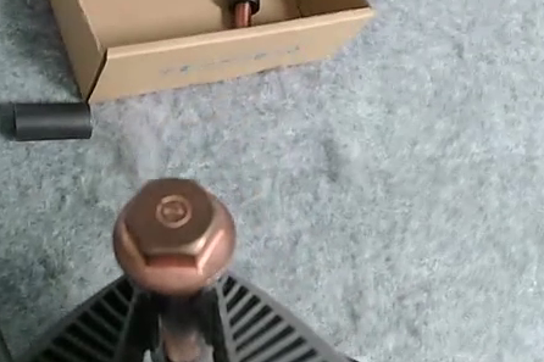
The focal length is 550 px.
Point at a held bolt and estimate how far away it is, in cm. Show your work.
Position in the image: (173, 235)
Opposite edges: (140, 287), (234, 238)
Span in pixels = sqrt((234 - 140)^2 + (287 - 238)^2) = 106 px
True span ≈ 1.8 cm
Depth = focal length * true span / span in pixels = 550 * 1.8 / 106 = 9.3 cm
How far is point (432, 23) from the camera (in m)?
0.370
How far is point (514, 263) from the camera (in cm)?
34.2
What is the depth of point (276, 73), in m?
0.319
